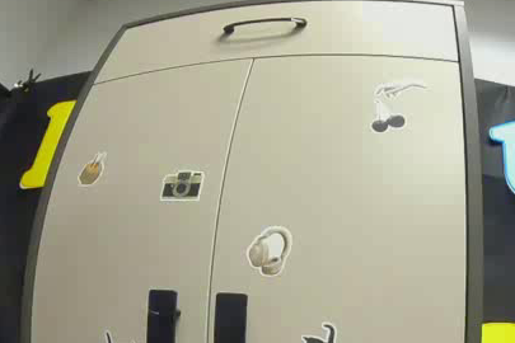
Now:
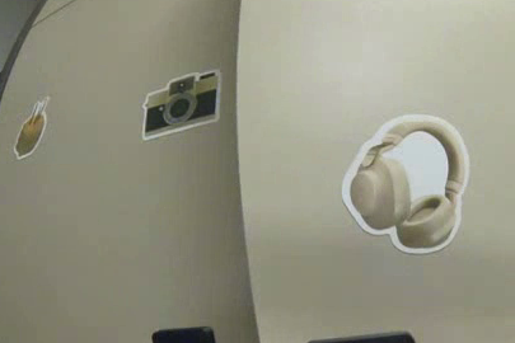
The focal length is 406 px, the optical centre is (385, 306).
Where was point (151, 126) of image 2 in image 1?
[165, 194]
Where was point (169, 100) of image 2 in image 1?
[176, 182]
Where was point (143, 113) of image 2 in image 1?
[161, 185]
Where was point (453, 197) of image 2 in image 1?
[283, 257]
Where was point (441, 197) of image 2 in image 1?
[279, 257]
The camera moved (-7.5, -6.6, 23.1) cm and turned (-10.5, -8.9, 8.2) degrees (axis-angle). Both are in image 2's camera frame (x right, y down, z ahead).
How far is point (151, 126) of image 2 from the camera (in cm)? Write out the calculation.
Same point in image 1: (165, 194)
Lens distortion: too large to triangulate
Depth by eye ≈ 21.8 cm
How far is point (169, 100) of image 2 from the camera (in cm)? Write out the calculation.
Same point in image 1: (176, 182)
Lens distortion: too large to triangulate
Depth by eye ≈ 21.7 cm
